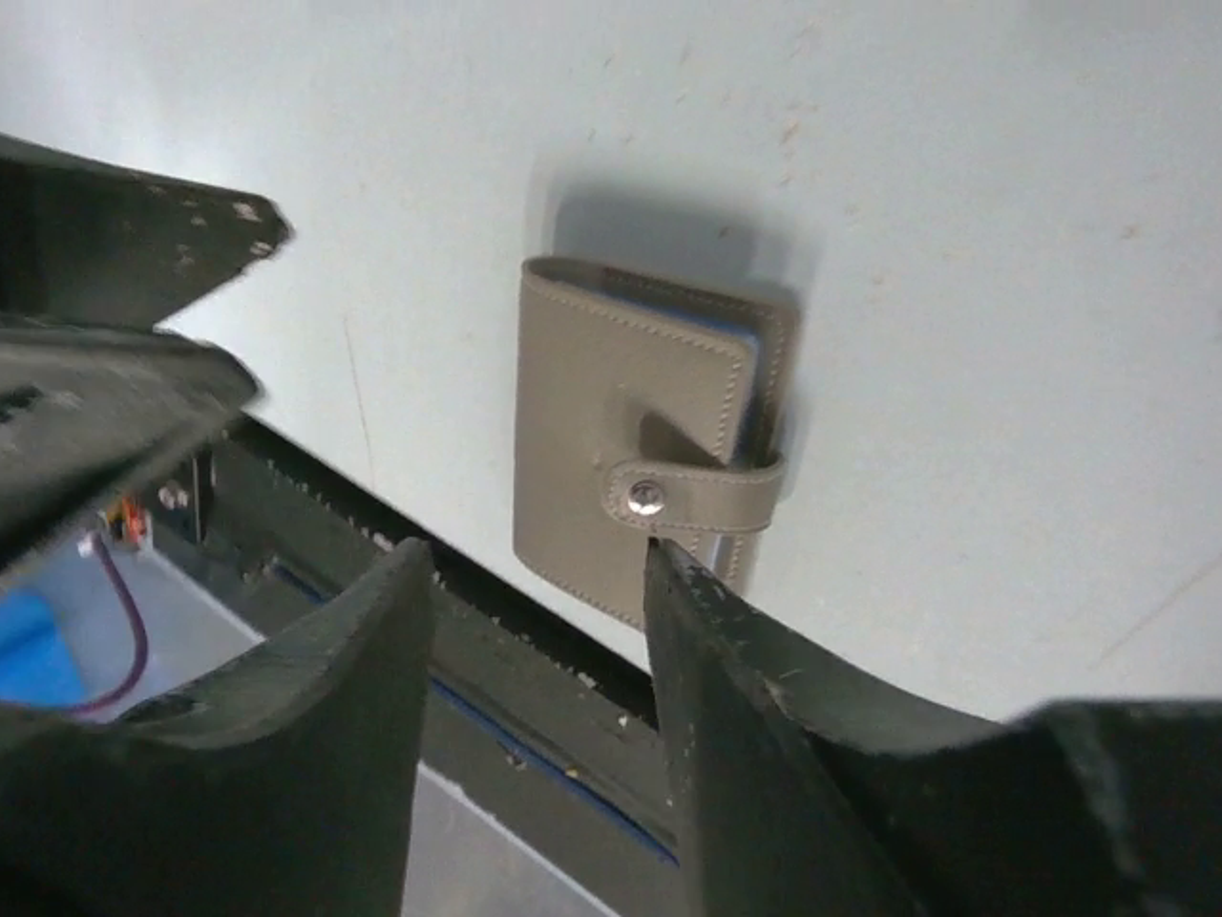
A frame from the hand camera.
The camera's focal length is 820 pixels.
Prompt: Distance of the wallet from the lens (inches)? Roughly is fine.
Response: It's roughly 9 in from the lens.

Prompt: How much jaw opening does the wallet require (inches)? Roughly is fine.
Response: Close to 3 in.

